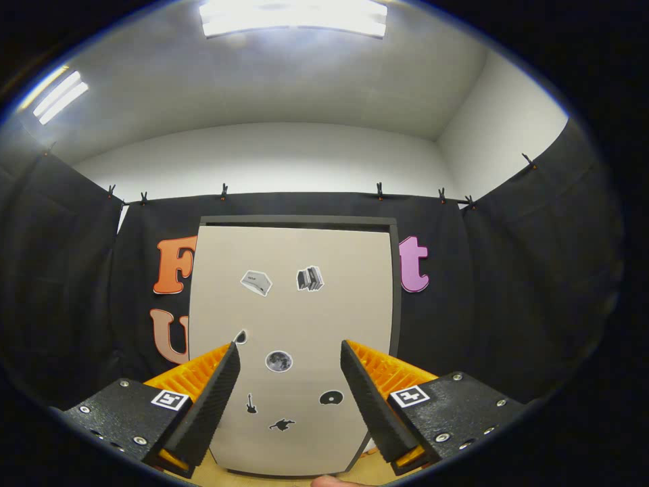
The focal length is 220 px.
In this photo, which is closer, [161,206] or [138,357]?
[138,357]

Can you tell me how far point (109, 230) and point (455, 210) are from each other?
6.217ft

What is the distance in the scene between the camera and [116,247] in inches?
31.30

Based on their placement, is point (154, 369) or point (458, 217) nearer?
point (154, 369)

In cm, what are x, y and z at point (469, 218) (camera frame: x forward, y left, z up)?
(100.1, -78.9, 15.8)

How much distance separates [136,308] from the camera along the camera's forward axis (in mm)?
734

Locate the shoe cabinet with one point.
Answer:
(393, 283)

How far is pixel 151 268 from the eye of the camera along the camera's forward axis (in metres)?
0.812

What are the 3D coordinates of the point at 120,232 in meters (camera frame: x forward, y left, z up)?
(0.831, 1.103, 0.089)

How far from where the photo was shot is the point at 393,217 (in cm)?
101.7

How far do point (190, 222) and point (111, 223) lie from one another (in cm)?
53.3

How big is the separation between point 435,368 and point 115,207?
1.955 m

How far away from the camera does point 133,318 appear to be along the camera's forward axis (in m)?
0.713

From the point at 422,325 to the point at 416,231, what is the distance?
1.631 ft

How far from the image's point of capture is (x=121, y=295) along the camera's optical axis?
72.3cm

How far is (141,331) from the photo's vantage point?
2.313 feet

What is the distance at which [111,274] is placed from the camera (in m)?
0.734
